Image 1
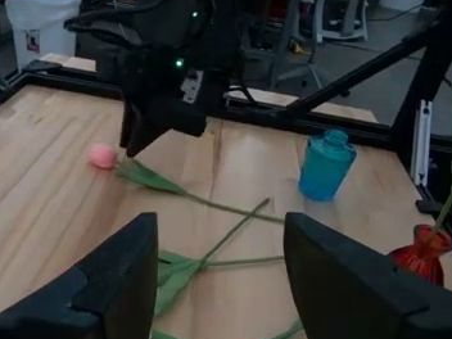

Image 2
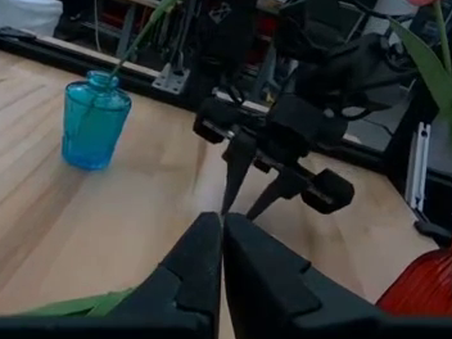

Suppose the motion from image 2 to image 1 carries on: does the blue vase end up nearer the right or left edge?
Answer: Right
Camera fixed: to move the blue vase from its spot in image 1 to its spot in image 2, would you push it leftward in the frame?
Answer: Yes
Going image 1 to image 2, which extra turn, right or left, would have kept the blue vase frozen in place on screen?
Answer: Left
